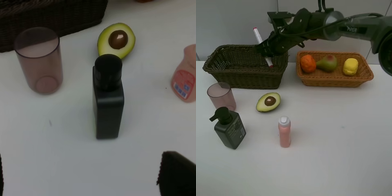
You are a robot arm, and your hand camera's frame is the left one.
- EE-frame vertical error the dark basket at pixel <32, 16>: 37 mm up.
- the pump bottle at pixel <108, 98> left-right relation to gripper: Right.
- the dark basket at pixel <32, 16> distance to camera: 447 mm.
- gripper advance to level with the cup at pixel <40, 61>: 239 mm.
